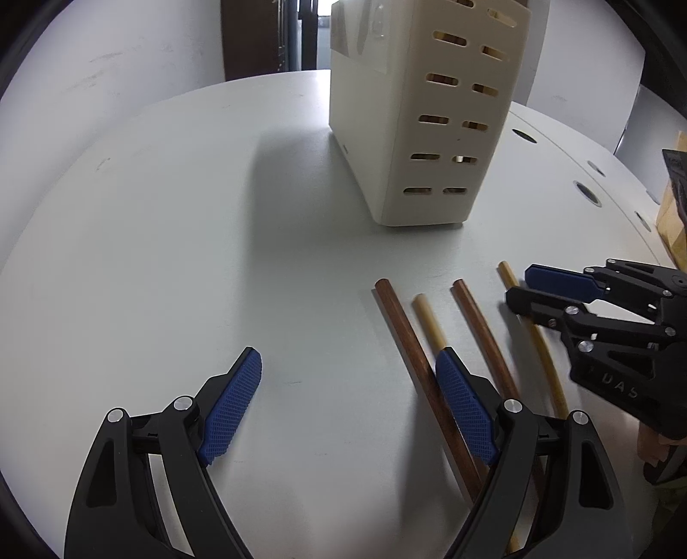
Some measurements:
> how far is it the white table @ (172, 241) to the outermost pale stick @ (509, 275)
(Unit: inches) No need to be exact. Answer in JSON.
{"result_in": 9}
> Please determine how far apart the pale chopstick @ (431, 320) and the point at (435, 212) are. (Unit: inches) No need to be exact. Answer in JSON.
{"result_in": 3}
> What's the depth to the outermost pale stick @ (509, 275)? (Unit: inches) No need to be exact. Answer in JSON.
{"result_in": 6}
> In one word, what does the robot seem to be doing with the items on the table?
Sorting
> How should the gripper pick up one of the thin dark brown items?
Close the fingers gently around its middle and lift it without knocking the ones beside it.
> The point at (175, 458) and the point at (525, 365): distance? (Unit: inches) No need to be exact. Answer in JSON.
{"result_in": 6}
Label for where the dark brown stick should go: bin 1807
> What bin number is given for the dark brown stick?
The dark brown stick should go in bin 1807.
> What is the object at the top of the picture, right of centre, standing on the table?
A cream slotted plastic holder
